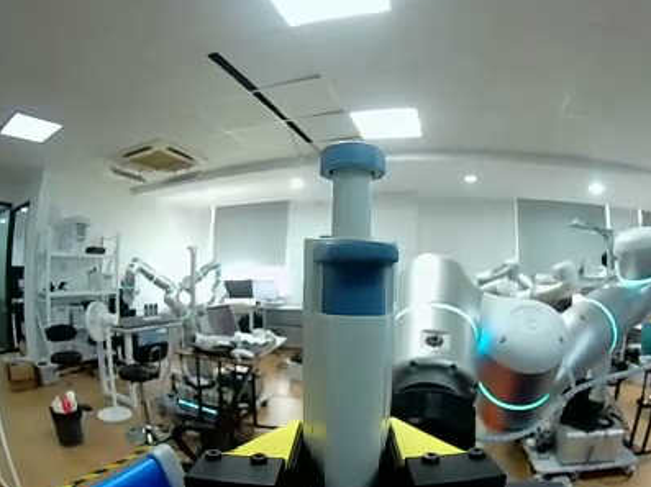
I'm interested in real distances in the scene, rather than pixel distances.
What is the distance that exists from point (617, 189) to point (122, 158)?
20.743 feet

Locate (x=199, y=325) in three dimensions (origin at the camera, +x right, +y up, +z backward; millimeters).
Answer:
(-1088, -676, -2784)

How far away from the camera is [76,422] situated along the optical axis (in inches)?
66.51

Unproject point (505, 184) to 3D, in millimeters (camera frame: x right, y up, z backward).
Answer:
(2392, 861, -4198)

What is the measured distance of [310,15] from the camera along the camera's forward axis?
1.594 metres

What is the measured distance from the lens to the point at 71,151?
10.473ft

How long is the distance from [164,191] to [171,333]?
2.438 meters

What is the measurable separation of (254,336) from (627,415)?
3346 millimetres

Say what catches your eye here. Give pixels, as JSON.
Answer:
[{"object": "pipette", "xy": [346, 407]}]

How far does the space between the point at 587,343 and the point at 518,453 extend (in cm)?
212.3

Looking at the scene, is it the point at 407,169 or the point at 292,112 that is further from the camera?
the point at 407,169

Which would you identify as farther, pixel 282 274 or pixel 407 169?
pixel 282 274

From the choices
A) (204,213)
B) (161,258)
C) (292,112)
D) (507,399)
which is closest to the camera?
(507,399)

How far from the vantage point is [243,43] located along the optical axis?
6.249 ft

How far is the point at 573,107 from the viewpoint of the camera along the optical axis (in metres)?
2.133

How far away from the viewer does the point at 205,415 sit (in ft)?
7.095

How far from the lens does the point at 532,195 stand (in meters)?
4.520

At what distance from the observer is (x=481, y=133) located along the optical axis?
3.028 metres
